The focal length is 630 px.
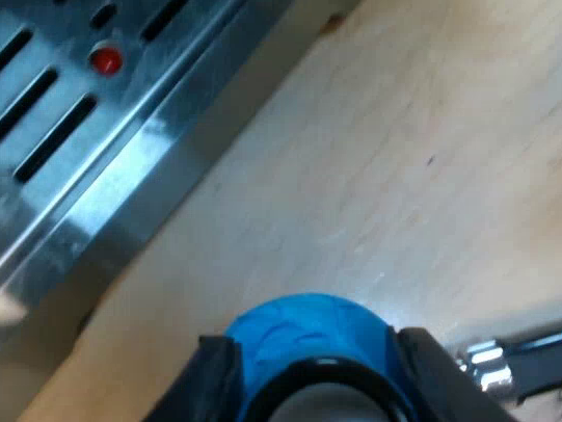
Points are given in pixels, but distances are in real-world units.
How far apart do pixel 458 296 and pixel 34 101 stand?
0.554ft

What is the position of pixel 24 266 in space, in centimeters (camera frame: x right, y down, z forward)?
(-7.7, 1.7, 19.2)

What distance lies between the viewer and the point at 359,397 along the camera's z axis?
0.092 metres

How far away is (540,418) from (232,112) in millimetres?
164

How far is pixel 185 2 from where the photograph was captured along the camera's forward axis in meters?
0.214

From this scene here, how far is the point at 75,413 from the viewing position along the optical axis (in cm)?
23.3

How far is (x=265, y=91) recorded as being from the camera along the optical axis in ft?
0.800

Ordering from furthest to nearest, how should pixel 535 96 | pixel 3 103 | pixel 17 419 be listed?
pixel 535 96 > pixel 17 419 > pixel 3 103

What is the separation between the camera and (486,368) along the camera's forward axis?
236mm

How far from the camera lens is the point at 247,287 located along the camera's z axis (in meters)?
0.247

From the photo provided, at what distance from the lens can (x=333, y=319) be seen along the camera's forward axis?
0.433 feet

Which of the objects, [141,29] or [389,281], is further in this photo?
[389,281]

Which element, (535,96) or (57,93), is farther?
(535,96)

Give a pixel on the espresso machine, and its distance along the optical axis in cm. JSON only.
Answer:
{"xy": [50, 123], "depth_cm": 20.2}

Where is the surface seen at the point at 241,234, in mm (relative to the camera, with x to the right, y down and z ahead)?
(-16, 9, 252)

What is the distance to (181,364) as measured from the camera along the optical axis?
23.9 centimetres

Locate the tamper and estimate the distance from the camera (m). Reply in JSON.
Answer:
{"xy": [304, 335], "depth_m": 0.127}

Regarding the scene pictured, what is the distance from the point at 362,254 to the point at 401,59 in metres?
0.087

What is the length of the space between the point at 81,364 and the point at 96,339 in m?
0.010
